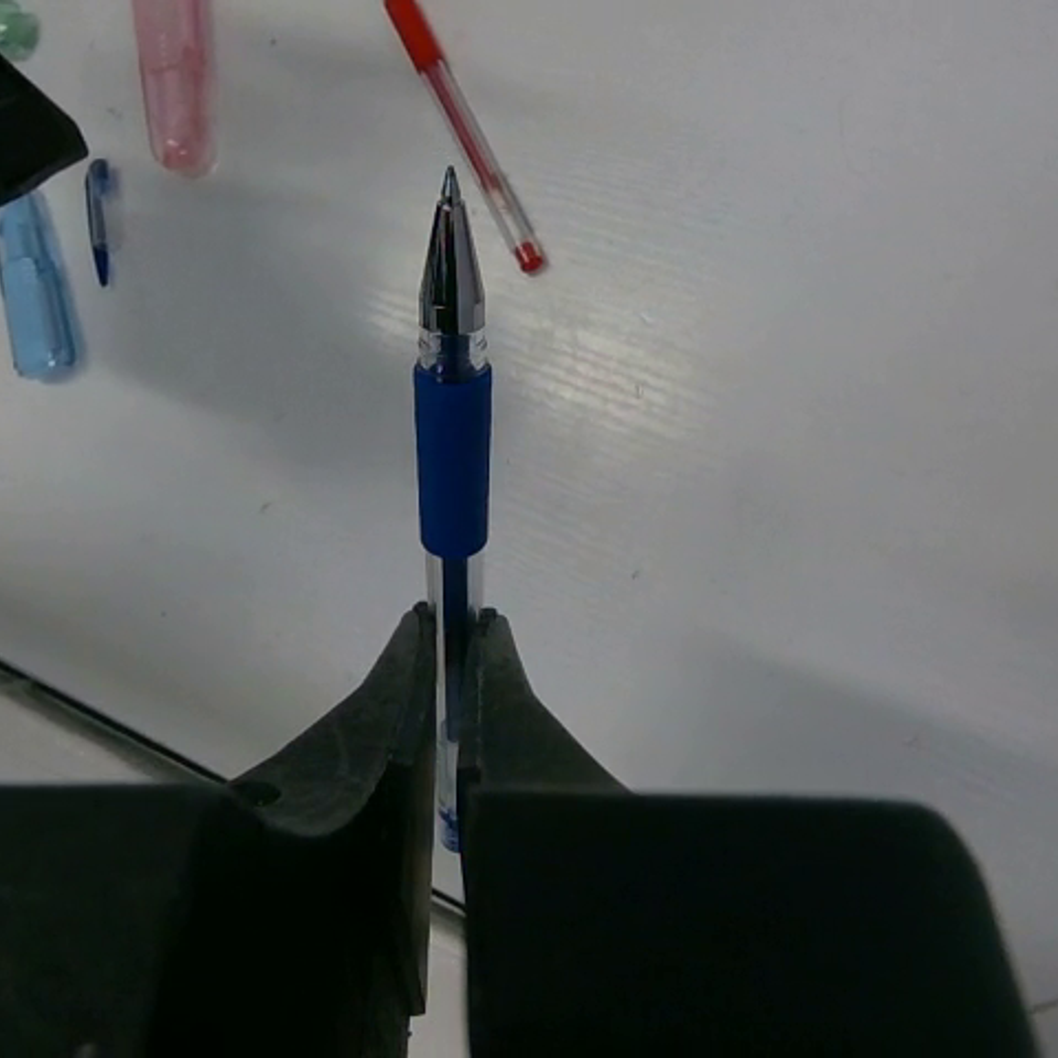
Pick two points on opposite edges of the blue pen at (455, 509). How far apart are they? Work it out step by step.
Real span ~ 1.0 cm
Opposite edges: (419, 509), (488, 509)
Span in the image = 488 - 419 = 69 px
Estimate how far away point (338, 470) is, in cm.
32.6
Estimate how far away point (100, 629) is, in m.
0.364
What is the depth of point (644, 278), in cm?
28.9
